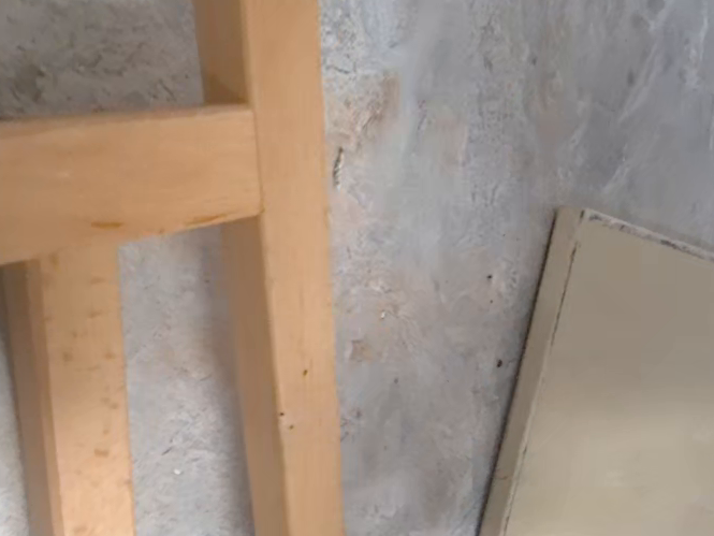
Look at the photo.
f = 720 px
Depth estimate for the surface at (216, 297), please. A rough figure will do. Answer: The surface at (216, 297) sits about 7 inches away.
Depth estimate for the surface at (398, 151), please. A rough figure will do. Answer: The surface at (398, 151) sits about 8 inches away.
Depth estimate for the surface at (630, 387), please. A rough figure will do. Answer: The surface at (630, 387) sits about 13 inches away.
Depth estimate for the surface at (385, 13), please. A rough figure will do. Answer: The surface at (385, 13) sits about 8 inches away.
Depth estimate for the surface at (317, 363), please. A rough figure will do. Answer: The surface at (317, 363) sits about 6 inches away.
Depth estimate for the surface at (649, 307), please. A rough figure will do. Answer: The surface at (649, 307) sits about 13 inches away.
